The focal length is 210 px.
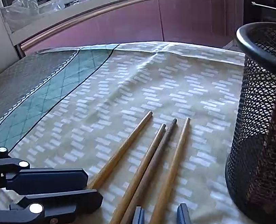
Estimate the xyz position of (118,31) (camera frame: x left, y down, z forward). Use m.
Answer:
(0.088, -0.349, 0.852)

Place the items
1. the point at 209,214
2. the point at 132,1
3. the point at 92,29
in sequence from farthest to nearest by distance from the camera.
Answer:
1. the point at 132,1
2. the point at 92,29
3. the point at 209,214

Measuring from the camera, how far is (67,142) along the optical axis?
0.625 ft

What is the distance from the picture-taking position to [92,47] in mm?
362

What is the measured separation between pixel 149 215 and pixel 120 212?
0.061 ft

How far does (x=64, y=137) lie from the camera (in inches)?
7.79

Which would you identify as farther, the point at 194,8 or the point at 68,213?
the point at 194,8

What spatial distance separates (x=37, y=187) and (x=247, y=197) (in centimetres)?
13.7

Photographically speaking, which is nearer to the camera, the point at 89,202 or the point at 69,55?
the point at 89,202

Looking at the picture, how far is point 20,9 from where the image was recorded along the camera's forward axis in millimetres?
512

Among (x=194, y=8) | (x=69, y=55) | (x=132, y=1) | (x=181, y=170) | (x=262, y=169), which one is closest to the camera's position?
(x=262, y=169)

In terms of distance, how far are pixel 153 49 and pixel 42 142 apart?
194mm

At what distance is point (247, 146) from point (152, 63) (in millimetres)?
195

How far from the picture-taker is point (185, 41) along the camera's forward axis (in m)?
1.312

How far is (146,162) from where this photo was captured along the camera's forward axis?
149 millimetres

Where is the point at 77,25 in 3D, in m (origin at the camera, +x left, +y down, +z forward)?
(0.219, -0.320, 0.690)

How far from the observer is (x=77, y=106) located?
0.236 meters

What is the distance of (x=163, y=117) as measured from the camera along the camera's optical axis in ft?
0.626

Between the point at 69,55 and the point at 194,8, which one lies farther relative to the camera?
the point at 194,8

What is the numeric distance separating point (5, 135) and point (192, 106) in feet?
0.758

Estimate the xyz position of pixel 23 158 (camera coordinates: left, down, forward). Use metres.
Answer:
(0.119, 0.041, 0.189)

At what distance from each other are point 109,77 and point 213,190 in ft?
0.661

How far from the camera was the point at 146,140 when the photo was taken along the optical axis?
171 mm
